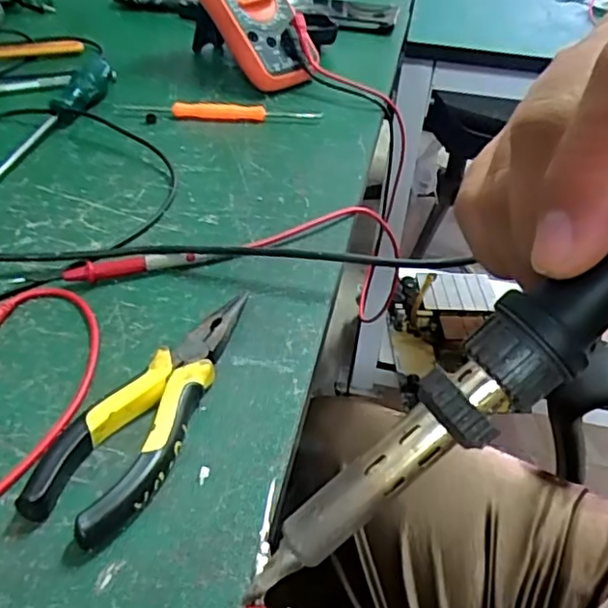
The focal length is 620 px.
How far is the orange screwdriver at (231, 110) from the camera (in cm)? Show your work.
Edges: (116, 109), (323, 114)
True size parallel to the image plane ≈ 17.9 cm
Size in the image = √((323 - 116)² + (114 - 109)²) = 207 px
Distance from the camera = focal length · true size / size in the image = 620 · 17.9 / 207 = 53.6 cm
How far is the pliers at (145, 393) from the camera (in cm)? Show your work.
Edges: (221, 307), (41, 522)
True size parallel to the image plane ≈ 13.2 cm
Size in the image = √((221 - 41)² + (522 - 307)²) = 280 px
Distance from the camera = focal length · true size / size in the image = 620 · 13.2 / 280 = 29.2 cm
